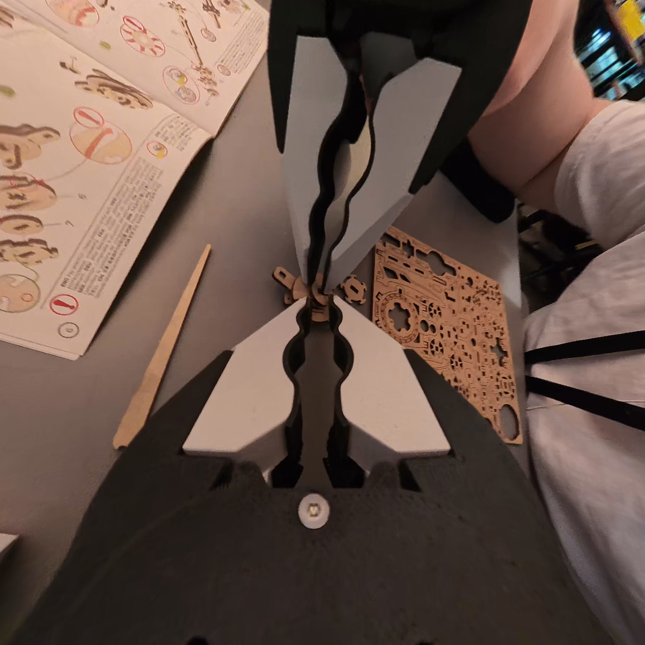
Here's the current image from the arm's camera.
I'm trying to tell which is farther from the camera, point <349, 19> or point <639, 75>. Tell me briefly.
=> Probably point <639, 75>.
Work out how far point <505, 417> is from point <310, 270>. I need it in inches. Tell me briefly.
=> I get 9.2 in.
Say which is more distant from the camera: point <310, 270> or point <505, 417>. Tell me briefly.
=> Point <505, 417> is more distant.
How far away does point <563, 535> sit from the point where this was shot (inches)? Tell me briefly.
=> Depth: 8.5 in.
